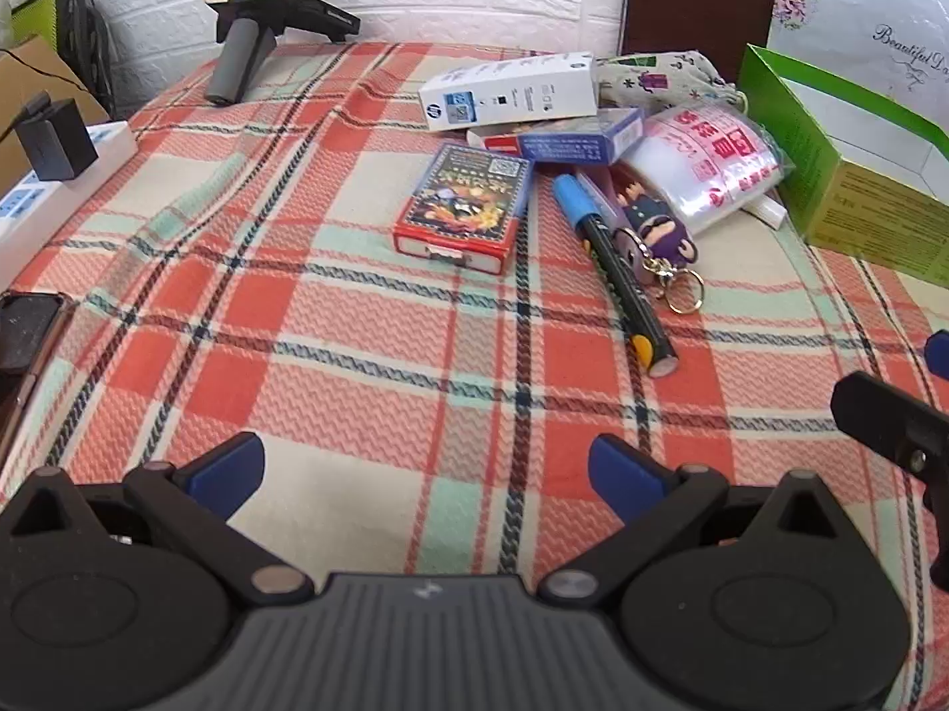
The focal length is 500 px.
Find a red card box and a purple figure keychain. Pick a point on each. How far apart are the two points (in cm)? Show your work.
Red card box: at (462, 209), depth ≈ 24.6 cm
Purple figure keychain: at (658, 231), depth ≈ 22.7 cm
Difference in the image plane ≈ 9.8 cm
Depth difference = 24.6 − 22.7 = 1.9 cm
Total distance = √(difference in the image plane² + depth difference²) = √(9.8² + 1.9²) = 10.0 cm
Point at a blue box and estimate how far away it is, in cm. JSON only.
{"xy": [571, 143], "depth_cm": 25.3}
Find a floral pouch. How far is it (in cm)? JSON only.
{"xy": [661, 75], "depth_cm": 31.1}
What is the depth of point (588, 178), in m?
0.266
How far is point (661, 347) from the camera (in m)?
0.188
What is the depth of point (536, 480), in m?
0.170
